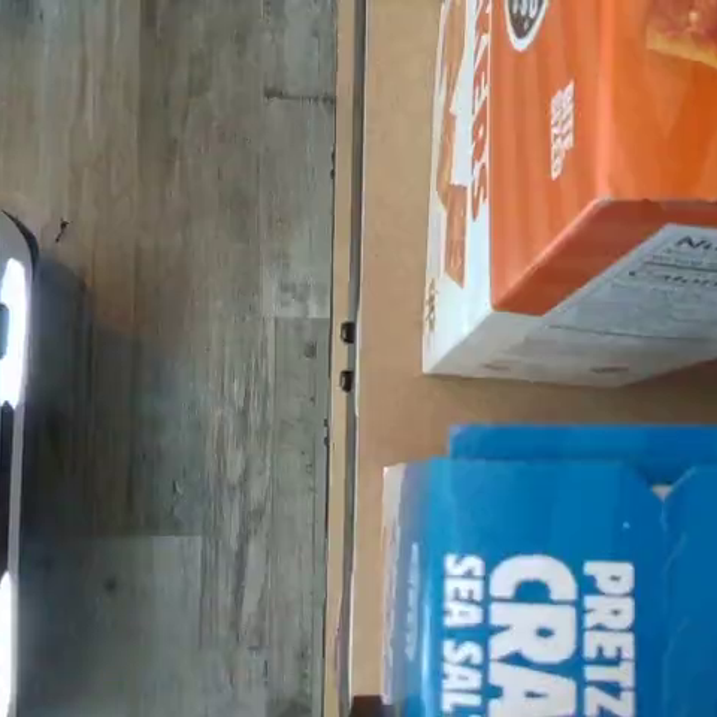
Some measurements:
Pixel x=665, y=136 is 0.21 m above the table.
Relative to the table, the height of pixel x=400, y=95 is 0.00 m.
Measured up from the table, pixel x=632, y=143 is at 0.21 m.
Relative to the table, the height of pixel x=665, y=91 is 0.21 m.
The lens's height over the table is 0.32 m.
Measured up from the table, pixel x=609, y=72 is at 0.21 m.
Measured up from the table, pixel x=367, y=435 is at 0.00 m.
